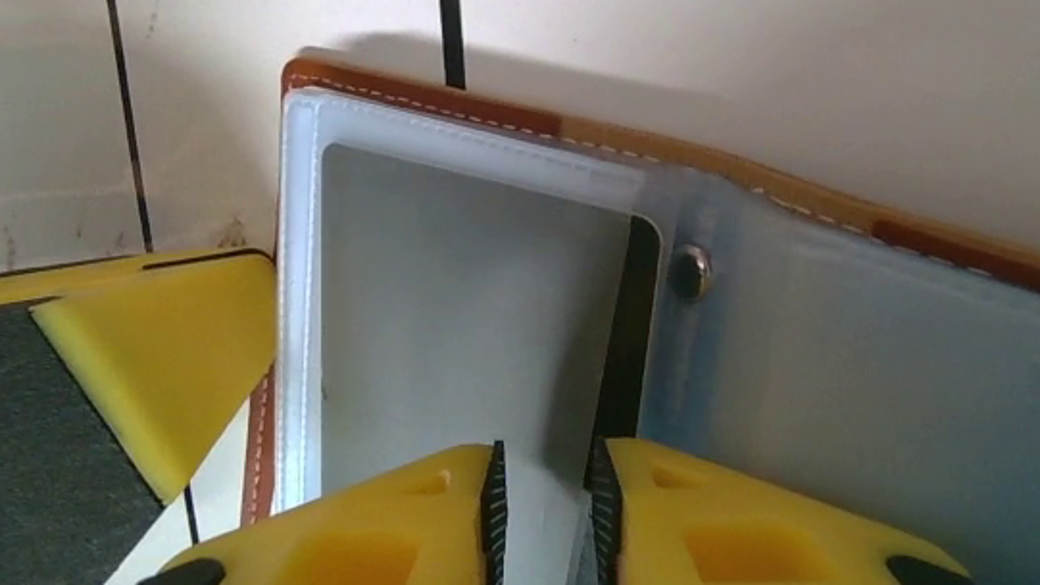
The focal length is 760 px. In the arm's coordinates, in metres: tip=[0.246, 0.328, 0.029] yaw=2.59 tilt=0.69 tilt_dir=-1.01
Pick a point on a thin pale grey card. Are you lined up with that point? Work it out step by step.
Thin pale grey card: at (468, 308)
Where the gripper would land if lowered vertically: (592, 449)
Gap right in the image ≈ -0.021 m
Gap up in the image ≈ 0.017 m
Image right, in the arm's axes = (cos(yaw), sin(yaw)) = (cos(2.59), sin(2.59)) = (-0.852, 0.524)
Image up, in the arm's axes = (-sin(yaw), cos(yaw)) = (-0.524, -0.852)
Move = gap right * image right + gap up * image up = -0.021 * (-0.852, 0.524) + 0.017 * (-0.524, -0.852) = (0.009, -0.025) m
Target = tip + move = (0.246, 0.328) + (0.009, -0.025) = (0.255, 0.303) m
Length of the move = sqrt(0.009^2 + (-0.025)^2) = 0.027 m
Lined up (within 0.02 m)? 0.027 >= 0.02, so no
